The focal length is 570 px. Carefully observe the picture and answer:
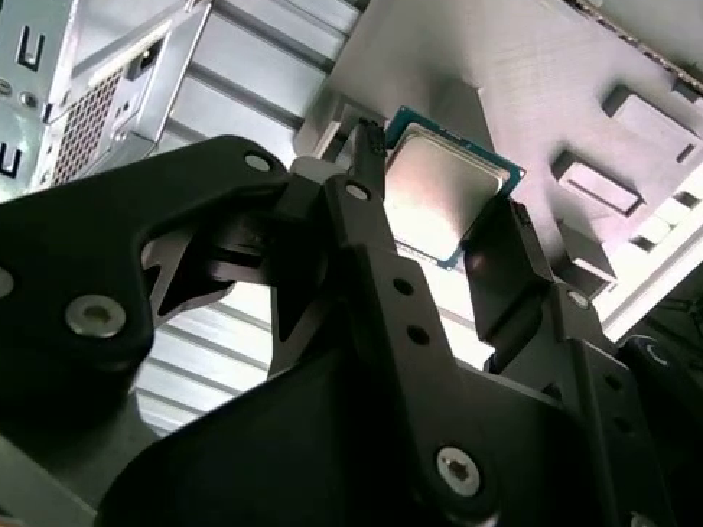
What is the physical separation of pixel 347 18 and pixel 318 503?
0.286m

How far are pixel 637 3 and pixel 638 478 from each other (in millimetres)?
283

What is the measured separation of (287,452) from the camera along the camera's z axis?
66 millimetres

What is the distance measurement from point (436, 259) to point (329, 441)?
0.103 meters

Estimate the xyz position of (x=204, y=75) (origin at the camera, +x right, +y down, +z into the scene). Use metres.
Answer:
(-0.084, -0.108, 0.327)

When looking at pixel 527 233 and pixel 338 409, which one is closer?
pixel 338 409

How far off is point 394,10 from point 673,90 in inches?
6.36

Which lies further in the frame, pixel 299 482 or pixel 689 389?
pixel 689 389

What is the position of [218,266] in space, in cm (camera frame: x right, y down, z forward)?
(-2.5, 0.0, 11.0)

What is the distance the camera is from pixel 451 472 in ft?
0.210

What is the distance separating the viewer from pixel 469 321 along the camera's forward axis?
42.3 centimetres

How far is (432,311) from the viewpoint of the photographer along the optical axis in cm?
8.6

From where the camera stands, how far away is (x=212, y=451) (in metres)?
0.063

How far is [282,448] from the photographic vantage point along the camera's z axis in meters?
0.066

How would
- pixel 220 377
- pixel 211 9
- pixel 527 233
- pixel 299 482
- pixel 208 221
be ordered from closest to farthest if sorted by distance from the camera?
pixel 299 482, pixel 208 221, pixel 527 233, pixel 211 9, pixel 220 377

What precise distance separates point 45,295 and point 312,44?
27.4cm

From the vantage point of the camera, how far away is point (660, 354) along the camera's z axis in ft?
0.364

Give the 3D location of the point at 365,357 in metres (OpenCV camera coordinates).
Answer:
(0.002, 0.013, 0.079)

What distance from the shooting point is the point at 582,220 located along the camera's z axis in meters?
0.356

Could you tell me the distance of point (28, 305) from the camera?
0.066m

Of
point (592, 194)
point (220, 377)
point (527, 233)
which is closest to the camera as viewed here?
point (527, 233)

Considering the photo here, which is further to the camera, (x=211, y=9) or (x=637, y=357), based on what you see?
(x=211, y=9)

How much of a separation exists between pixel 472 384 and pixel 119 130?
281 millimetres
